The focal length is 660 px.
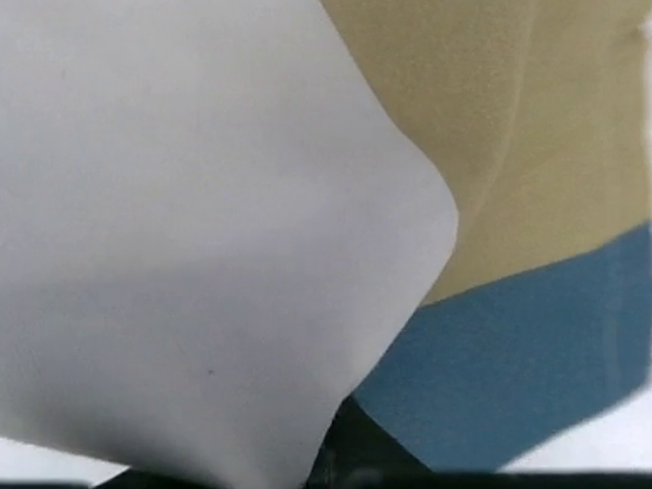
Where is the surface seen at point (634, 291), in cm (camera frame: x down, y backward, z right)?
(1.6, -22.3, 10.5)

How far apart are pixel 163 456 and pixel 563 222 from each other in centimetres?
16.1

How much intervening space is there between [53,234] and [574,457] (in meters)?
0.198

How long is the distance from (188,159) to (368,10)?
6.6 cm

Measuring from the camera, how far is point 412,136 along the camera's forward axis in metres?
0.197

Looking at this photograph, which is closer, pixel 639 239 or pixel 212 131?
pixel 212 131

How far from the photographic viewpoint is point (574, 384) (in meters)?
0.230

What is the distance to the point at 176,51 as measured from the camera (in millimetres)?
188

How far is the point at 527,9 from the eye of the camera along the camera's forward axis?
189mm

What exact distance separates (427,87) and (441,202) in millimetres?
34

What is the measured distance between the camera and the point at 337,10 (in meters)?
0.187

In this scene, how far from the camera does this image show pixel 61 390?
14.2 centimetres

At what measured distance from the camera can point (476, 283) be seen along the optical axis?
0.211m

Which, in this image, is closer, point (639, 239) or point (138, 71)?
point (138, 71)

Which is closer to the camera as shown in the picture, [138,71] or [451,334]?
[138,71]

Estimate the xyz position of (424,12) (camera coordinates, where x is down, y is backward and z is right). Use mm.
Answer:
(-63, -186, 27)

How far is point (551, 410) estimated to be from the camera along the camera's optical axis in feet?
0.763

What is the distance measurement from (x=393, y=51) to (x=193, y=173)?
0.067 meters

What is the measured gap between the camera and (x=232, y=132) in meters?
0.196

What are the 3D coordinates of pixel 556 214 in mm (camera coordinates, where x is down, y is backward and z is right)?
(-9, -208, 72)

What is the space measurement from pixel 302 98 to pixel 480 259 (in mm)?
74
